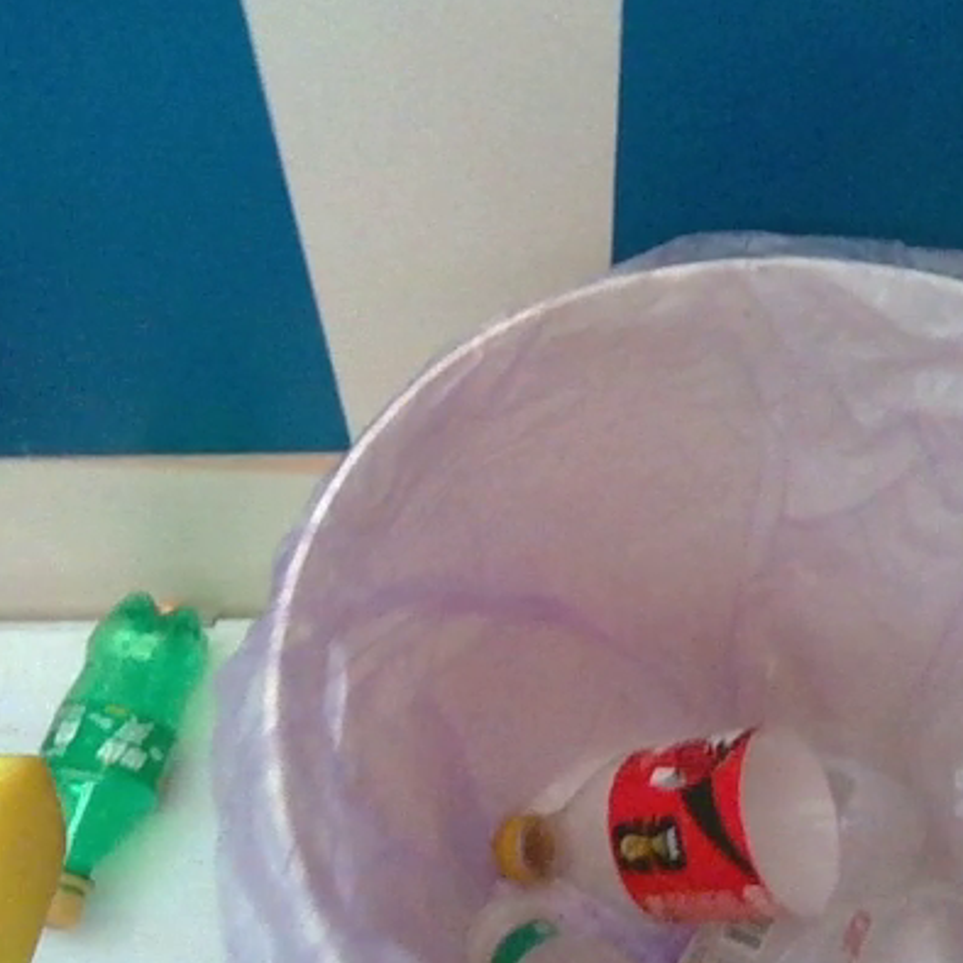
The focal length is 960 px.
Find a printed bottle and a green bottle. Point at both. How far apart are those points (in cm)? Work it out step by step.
Printed bottle: at (746, 824), depth ≈ 34.4 cm
Green bottle: at (120, 714), depth ≈ 46.7 cm
Gap in the image plane ≈ 27.7 cm
Depth gap = 46.7 − 34.4 = 12.3 cm
Straight-line distance = √(gap in the image plane² + depth gap²) = √(27.7² + 12.3²) = 30.3 cm
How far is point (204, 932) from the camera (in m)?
0.453
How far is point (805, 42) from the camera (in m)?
0.317
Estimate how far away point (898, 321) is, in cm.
29.1
